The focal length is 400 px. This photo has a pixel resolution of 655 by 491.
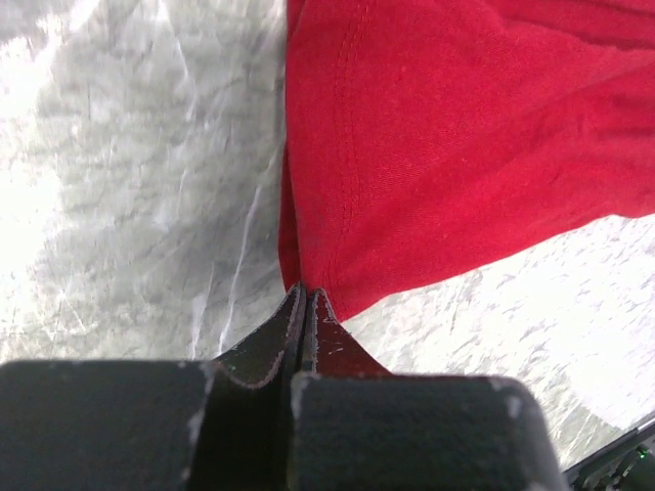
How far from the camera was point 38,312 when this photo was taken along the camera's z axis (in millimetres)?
136

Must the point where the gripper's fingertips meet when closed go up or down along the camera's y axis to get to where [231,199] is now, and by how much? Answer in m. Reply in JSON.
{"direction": "up", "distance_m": 0.036}

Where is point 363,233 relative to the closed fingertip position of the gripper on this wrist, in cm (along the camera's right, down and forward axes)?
(2.2, -2.4, 2.7)

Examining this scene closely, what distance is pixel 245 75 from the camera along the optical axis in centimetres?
13.9

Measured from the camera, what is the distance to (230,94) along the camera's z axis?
0.457 ft

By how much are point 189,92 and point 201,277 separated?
6.9 cm

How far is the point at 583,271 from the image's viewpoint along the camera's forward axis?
0.29m

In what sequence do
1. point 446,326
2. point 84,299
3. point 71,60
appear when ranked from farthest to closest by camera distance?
point 446,326 → point 84,299 → point 71,60

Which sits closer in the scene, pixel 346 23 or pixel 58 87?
pixel 58 87

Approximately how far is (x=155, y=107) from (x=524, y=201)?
0.624 ft

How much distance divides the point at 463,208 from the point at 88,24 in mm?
168

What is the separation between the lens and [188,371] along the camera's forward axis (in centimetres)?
3.4

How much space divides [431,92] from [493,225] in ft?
0.28

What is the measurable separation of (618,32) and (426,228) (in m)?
0.15

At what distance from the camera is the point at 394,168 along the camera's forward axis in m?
0.17

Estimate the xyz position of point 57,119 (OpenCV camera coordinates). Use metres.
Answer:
(-0.081, -0.039, 0.119)

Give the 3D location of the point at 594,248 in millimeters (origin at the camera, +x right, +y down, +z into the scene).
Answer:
(196, 0, 290)

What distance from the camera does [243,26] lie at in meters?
0.13

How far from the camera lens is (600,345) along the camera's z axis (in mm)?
356

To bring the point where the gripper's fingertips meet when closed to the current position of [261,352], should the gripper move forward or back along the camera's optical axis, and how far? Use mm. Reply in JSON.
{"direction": "back", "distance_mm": 64}

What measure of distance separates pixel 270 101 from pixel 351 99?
0.03 metres

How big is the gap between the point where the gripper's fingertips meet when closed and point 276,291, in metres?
0.03

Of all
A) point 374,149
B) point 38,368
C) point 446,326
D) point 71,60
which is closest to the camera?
point 38,368

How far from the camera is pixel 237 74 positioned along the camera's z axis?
0.14 metres

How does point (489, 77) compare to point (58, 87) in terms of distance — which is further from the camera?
point (489, 77)

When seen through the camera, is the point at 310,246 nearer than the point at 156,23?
No

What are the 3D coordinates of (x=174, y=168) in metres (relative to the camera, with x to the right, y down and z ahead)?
(-0.053, -0.028, 0.139)
